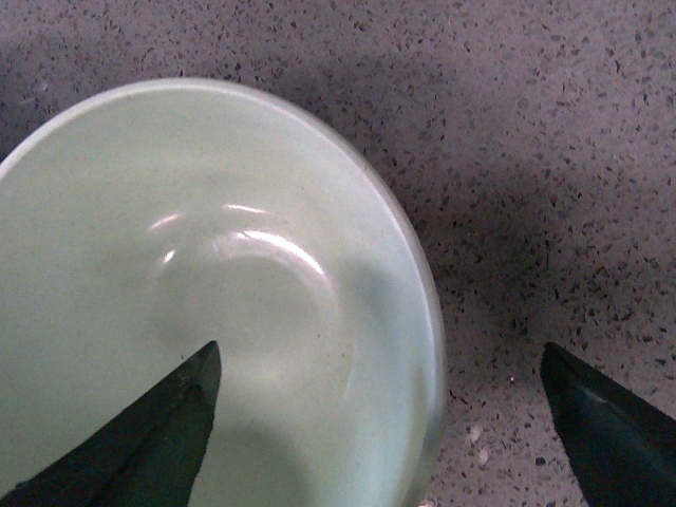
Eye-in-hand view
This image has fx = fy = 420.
Q1. Which vertical adjustment, up or down in the camera picture, aims the jaws straight at the light sky-blue round matte bowl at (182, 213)?
A1. The answer is up.

Q2. With 4 inches more along my pointing direction, would I still be short of the light sky-blue round matte bowl?
A2. No

Q3. Should the end effector go left or right so it's aligned with the light sky-blue round matte bowl?
A3. Easy: left.

